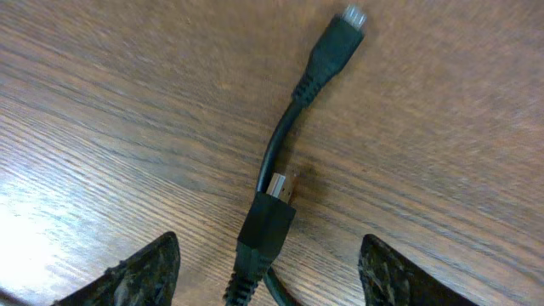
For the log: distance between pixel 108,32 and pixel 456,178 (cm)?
17.5 cm

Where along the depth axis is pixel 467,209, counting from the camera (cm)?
12.0 cm

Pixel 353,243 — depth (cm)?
12.3 cm

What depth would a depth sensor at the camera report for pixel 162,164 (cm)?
12.9 cm

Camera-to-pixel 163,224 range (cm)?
12.8 cm

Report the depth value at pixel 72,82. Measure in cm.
13.3 cm

